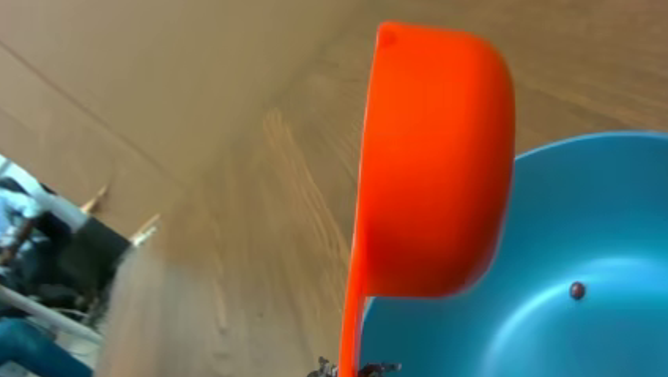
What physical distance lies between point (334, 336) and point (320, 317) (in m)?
0.03

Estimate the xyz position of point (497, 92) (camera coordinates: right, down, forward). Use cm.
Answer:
(3.1, -1.8, 9.6)

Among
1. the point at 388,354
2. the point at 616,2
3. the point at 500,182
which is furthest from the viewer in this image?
the point at 616,2

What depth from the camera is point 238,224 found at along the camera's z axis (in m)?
0.68

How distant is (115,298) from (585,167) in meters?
0.81

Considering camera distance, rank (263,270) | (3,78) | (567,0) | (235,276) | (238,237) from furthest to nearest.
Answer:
1. (3,78)
2. (238,237)
3. (235,276)
4. (263,270)
5. (567,0)

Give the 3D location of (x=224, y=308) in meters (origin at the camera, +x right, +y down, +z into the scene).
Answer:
(-0.119, 0.132, 0.562)

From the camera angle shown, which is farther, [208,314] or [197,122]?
[197,122]

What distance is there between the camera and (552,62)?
0.43 meters

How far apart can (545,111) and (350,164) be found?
9.06 inches

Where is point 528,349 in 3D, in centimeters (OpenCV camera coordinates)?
(9.2, 7.6, 23.4)

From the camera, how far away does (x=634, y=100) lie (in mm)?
340

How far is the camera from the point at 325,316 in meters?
0.43

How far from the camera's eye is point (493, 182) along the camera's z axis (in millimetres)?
94

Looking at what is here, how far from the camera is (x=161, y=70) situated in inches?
34.14

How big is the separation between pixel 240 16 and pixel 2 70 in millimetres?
382

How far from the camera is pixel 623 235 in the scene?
21.8 centimetres

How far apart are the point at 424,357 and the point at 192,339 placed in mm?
400

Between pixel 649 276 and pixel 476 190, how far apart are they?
0.539 feet

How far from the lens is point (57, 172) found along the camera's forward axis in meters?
0.92

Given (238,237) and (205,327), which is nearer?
(205,327)

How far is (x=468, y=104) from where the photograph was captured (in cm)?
9.3

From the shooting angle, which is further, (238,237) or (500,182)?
(238,237)
